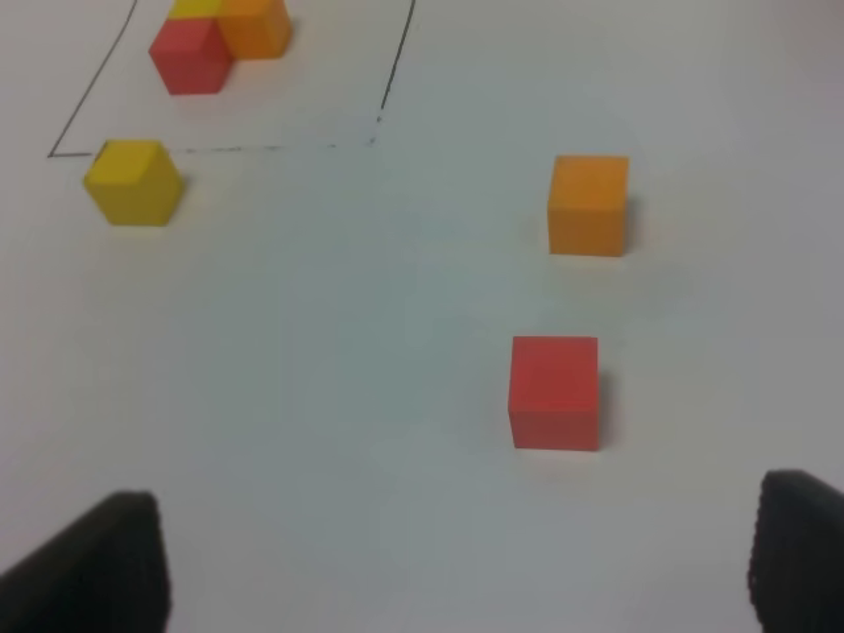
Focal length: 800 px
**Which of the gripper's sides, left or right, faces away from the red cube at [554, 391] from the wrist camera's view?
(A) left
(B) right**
(A) left

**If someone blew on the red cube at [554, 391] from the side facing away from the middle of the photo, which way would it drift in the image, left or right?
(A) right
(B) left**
(B) left

